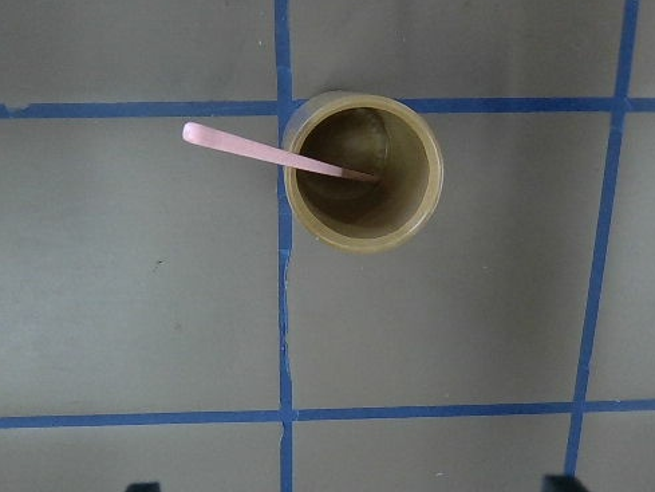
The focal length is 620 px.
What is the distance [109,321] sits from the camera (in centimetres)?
45.9

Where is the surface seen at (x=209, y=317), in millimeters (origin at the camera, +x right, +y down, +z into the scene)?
(-89, 53, 464)

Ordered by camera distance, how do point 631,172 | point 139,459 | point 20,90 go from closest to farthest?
1. point 20,90
2. point 631,172
3. point 139,459

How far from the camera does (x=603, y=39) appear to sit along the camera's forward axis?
1.425 feet

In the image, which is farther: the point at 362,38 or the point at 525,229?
the point at 525,229

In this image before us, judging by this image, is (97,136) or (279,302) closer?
(97,136)

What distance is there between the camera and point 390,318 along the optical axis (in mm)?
476

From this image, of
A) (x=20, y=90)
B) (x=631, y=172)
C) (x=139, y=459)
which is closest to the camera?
(x=20, y=90)

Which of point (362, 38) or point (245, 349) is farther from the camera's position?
point (245, 349)

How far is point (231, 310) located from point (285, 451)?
0.128 metres

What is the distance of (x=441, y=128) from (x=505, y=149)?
0.161ft

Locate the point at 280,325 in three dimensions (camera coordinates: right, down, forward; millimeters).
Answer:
(-36, 60, 470)

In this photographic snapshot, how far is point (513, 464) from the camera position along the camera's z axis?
51.7 cm

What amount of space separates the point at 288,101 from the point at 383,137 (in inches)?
2.74

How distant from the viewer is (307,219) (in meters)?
0.327

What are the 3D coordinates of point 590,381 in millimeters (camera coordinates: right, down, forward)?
(209, 108, 502)

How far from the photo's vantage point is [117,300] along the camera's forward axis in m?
0.456

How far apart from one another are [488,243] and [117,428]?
320mm

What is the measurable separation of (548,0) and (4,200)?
15.59 inches

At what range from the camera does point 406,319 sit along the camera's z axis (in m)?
0.477

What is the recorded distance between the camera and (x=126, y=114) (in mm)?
423

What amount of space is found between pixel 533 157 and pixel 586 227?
2.67 inches

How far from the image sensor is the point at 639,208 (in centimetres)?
46.8
